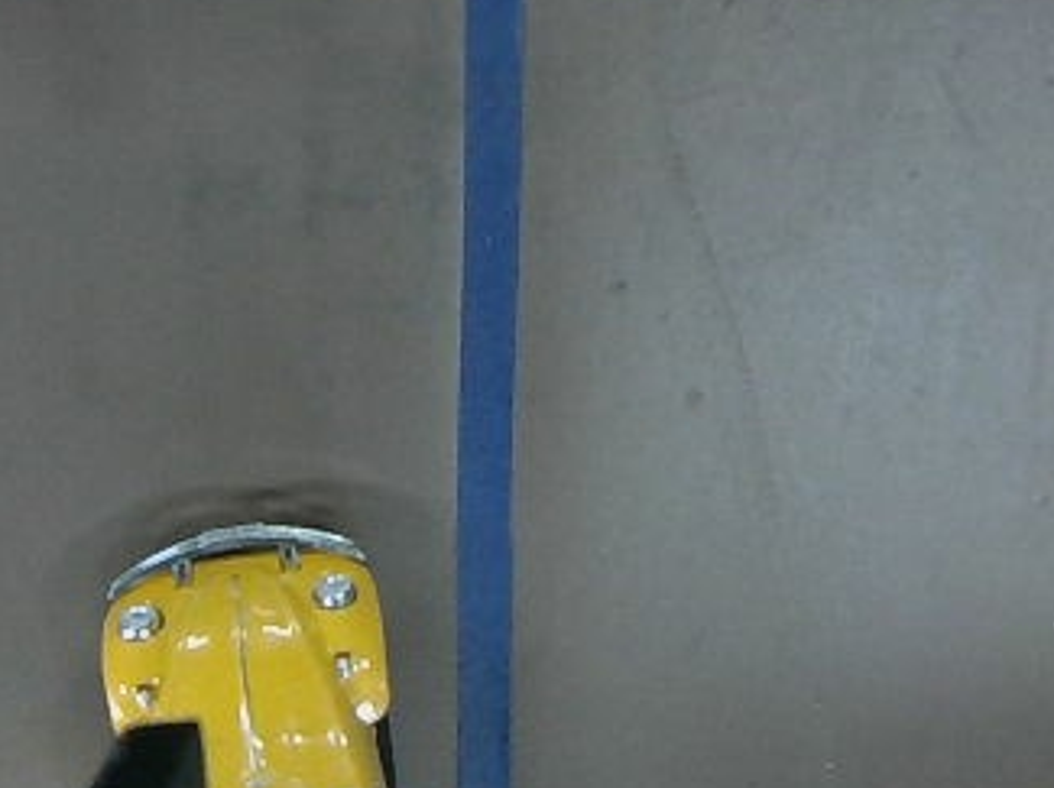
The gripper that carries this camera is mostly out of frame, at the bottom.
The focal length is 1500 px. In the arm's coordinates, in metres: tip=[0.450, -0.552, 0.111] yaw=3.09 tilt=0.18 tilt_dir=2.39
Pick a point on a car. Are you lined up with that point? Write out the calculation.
Car: at (244, 630)
Where the gripper would land: (518, 397)
Gap right in the image ≈ -0.051 m
Gap up in the image ≈ -0.030 m
Image right, in the arm's axes = (cos(yaw), sin(yaw)) = (cos(3.09), sin(3.09)) = (-0.999, 0.052)
Image up, in the arm's axes = (-sin(yaw), cos(yaw)) = (-0.052, -0.999)
Move = gap right * image right + gap up * image up = -0.051 * (-0.999, 0.052) + (-0.030) * (-0.052, -0.999) = (0.053, 0.027) m
Target = tip + move = (0.450, -0.552) + (0.053, 0.027) = (0.503, -0.525) m
Distance to move = sqrt(0.053^2 + 0.027^2) = 0.059 m
Lined up (within 0.02 m)? 0.059 >= 0.02, so no
